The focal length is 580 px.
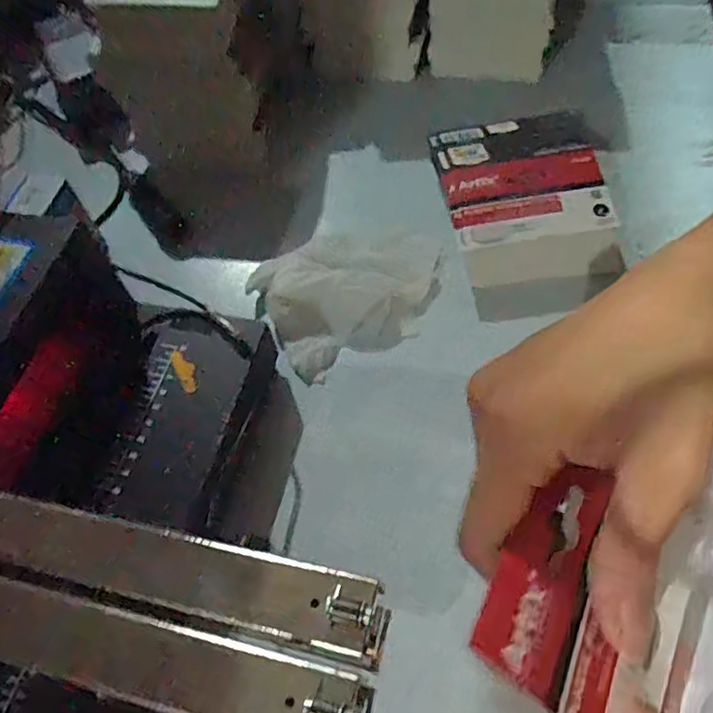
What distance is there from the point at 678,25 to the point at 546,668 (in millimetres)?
620

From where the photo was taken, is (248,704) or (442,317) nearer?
(248,704)

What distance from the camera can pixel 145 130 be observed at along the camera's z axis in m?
0.49

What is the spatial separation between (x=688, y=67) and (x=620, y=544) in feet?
1.77

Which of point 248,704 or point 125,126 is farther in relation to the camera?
point 125,126

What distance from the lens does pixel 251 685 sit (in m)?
0.19

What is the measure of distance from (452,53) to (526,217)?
0.27m

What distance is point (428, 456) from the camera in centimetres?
35.2

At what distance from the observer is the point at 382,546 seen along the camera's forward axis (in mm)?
321

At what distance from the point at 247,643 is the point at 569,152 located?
372 mm

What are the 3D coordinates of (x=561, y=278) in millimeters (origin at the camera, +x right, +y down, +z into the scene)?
(144, -55, 413)

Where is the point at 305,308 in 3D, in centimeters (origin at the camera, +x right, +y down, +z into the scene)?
(-3.5, -3.2, 39.7)

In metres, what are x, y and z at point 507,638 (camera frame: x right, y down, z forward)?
(0.042, 0.078, 0.161)

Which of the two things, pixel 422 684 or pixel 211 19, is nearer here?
pixel 422 684

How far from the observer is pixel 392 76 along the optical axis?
0.55m

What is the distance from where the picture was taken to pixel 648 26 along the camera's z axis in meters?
0.56

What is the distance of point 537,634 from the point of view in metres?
0.16

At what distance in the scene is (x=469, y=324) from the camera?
39.5 centimetres

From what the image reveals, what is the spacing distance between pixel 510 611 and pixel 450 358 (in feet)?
0.76

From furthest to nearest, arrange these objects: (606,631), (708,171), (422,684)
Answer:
1. (708,171)
2. (422,684)
3. (606,631)

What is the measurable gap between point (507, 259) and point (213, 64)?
267mm

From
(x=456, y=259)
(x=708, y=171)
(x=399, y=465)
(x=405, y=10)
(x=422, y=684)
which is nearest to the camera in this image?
(x=422, y=684)

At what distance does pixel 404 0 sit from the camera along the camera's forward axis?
1.630 ft
